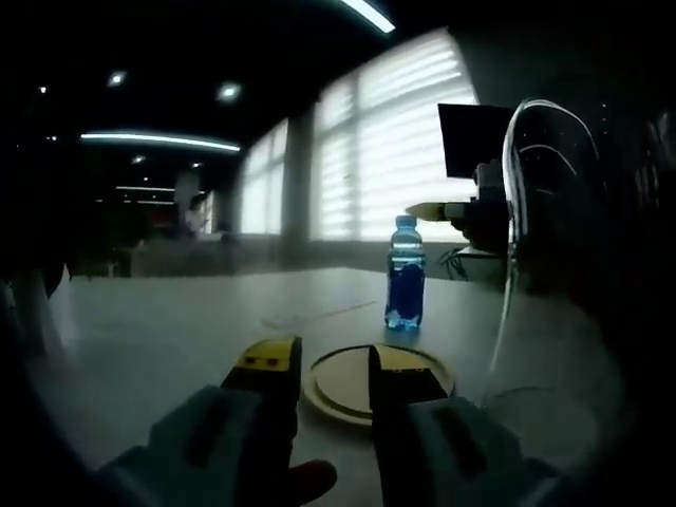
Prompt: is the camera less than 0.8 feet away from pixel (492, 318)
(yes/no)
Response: no

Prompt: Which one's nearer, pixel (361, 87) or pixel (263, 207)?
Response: pixel (361, 87)

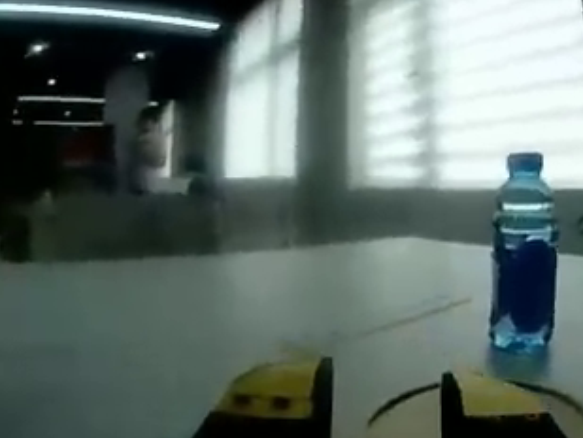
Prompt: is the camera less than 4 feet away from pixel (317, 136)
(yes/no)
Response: no

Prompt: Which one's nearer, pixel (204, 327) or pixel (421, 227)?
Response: pixel (204, 327)

